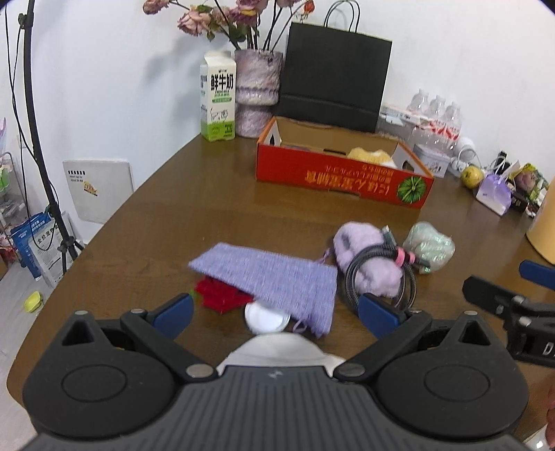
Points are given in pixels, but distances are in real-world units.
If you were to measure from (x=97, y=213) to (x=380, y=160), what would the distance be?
1171 millimetres

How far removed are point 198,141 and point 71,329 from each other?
61.6 cm

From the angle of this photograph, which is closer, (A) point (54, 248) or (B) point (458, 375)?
(B) point (458, 375)

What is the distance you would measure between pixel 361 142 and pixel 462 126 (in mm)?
416

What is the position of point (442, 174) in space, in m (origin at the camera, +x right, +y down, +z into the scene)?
(0.476, -0.162, 0.618)

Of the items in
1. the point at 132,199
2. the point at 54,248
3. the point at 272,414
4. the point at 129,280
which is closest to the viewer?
the point at 272,414

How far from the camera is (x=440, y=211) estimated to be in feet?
1.488

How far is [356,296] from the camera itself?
0.242 meters

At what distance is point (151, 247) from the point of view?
296 millimetres

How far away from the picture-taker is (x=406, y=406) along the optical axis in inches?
1.65

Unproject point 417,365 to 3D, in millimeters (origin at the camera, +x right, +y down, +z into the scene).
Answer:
(38, 36, 56)

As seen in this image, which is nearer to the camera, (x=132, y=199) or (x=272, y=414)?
(x=272, y=414)

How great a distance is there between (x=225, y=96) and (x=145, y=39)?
40.7cm

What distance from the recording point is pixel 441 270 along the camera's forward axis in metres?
0.312

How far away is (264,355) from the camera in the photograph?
18.9 centimetres

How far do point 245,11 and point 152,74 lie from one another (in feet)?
1.416

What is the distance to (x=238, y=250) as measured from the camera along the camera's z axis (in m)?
0.267

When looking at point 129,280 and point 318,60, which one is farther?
point 318,60

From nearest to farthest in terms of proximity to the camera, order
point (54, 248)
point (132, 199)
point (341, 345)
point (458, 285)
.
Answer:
point (341, 345)
point (458, 285)
point (132, 199)
point (54, 248)

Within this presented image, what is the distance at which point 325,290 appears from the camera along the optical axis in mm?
256

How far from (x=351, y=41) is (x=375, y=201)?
1.301 feet

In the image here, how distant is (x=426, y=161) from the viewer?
601 millimetres

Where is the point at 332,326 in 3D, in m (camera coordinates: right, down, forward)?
(0.054, 0.092, 0.235)
